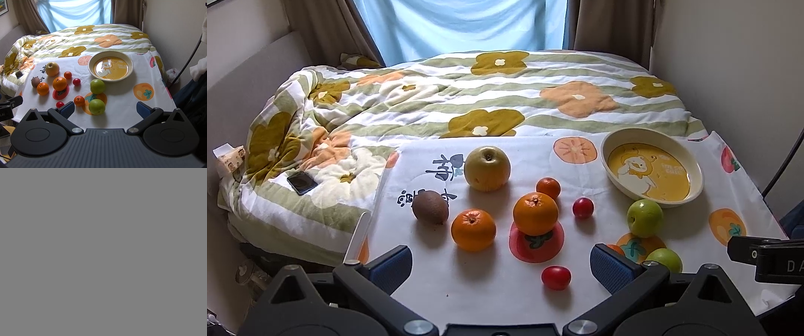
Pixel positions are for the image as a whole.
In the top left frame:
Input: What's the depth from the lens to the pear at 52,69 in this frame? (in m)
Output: approximately 0.401 m
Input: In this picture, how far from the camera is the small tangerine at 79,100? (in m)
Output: approximately 0.317 m
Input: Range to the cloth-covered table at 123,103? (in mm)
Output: approximately 336 mm
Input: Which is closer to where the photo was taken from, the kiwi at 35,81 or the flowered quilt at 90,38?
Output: the kiwi
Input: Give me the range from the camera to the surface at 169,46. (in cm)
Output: approximately 81.4 cm
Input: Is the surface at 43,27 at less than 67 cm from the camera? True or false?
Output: false
